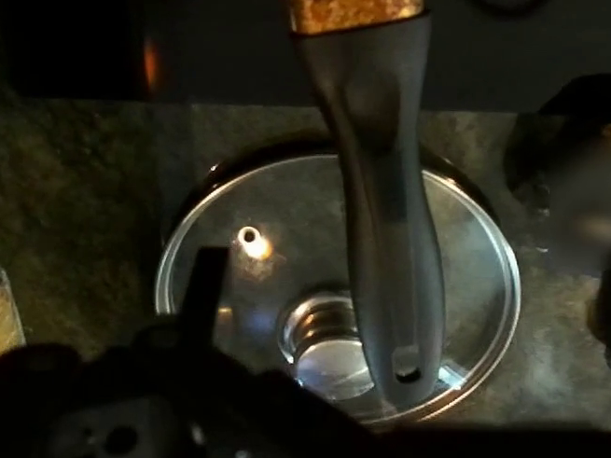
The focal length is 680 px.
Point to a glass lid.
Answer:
(278, 283)

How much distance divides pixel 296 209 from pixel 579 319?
17.4 cm

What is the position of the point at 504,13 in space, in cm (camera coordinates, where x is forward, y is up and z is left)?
(29.1, 9.2, -8.4)

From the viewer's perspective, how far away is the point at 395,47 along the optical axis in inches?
7.88

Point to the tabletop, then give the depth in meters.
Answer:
(82,180), 0.340 meters

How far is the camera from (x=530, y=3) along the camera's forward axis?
0.288m

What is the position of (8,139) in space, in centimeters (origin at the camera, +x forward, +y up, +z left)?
(32.8, 4.4, 14.5)

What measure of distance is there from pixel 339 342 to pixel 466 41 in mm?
150

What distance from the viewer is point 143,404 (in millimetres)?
111

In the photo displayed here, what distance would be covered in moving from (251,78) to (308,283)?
0.369 feet

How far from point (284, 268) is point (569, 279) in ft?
0.502

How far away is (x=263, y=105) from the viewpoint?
31.1cm

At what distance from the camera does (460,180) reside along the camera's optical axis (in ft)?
1.119

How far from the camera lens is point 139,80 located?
0.306 metres

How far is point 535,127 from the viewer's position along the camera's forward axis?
32.5 cm

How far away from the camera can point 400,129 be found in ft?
0.691

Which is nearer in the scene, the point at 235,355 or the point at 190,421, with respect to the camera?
the point at 190,421

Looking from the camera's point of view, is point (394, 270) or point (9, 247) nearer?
point (394, 270)

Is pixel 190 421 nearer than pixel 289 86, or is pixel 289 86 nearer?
pixel 190 421
